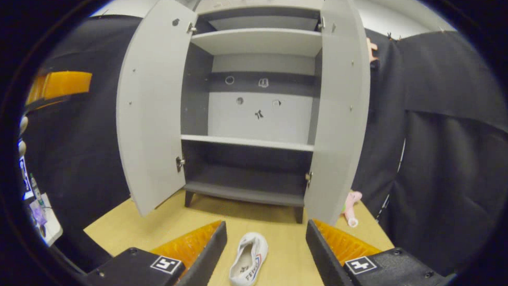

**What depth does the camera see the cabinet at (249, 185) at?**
626 millimetres

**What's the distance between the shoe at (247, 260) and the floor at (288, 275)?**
122 millimetres

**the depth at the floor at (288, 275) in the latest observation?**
300 millimetres

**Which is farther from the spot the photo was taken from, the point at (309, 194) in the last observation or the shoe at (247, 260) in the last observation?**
The point at (309, 194) in the last observation

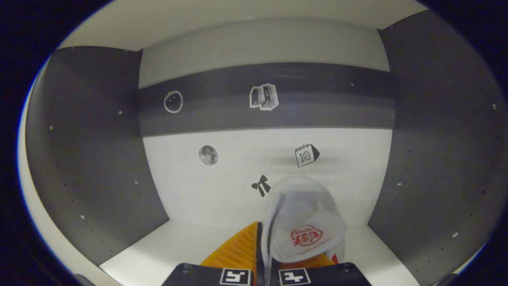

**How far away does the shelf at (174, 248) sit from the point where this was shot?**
243 millimetres

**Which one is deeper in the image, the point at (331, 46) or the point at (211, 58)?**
The point at (211, 58)

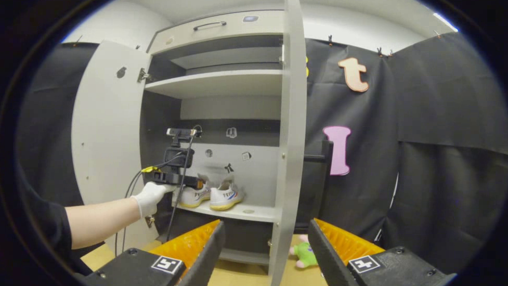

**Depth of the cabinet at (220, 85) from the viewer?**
542 millimetres

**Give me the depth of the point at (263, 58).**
620 millimetres

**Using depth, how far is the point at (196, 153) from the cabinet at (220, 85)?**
391 millimetres

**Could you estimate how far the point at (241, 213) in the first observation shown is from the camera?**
600 millimetres

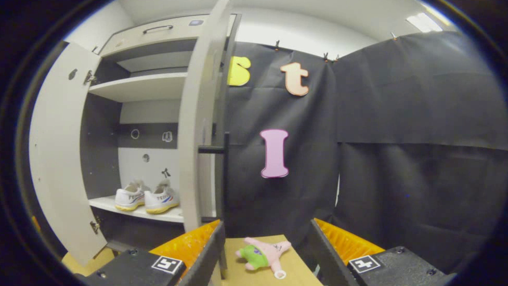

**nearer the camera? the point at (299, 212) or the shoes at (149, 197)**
The shoes at (149, 197)

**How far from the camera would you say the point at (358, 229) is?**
715 millimetres

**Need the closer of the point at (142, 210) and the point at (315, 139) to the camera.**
The point at (142, 210)

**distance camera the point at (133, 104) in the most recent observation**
627 millimetres

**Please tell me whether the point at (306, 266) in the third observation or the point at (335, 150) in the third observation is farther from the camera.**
The point at (335, 150) in the third observation

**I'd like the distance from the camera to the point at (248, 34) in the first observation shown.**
485 millimetres

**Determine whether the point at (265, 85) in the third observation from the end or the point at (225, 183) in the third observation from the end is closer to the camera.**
The point at (265, 85) in the third observation from the end

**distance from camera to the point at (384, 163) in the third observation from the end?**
245 millimetres

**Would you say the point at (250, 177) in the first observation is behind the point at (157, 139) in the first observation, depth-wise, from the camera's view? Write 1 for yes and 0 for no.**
1

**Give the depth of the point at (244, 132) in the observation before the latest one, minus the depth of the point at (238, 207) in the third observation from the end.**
405 millimetres

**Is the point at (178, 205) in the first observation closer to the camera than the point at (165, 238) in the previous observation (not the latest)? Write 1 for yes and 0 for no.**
0

